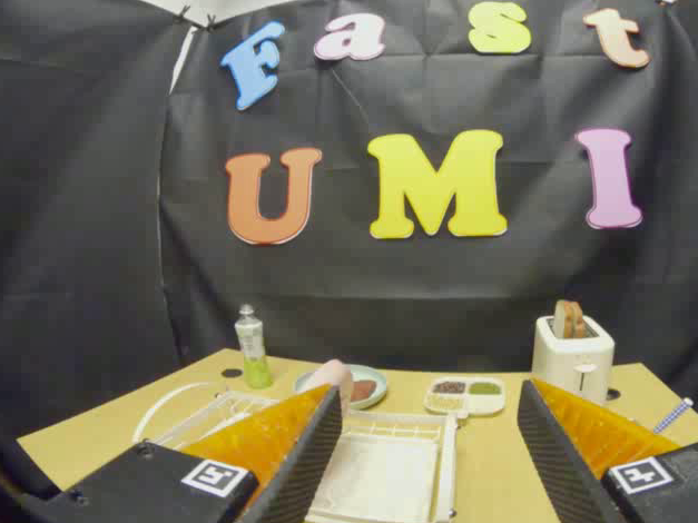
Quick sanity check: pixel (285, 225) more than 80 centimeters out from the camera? Yes.
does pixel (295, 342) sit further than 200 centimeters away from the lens No.
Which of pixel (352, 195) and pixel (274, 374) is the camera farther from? Pixel (352, 195).
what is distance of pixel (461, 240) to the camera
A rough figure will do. About 88 centimeters.
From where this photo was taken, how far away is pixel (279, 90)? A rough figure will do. About 100 centimeters.
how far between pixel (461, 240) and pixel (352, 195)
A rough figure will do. About 33 centimeters.
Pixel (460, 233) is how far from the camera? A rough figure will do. About 88 centimeters.
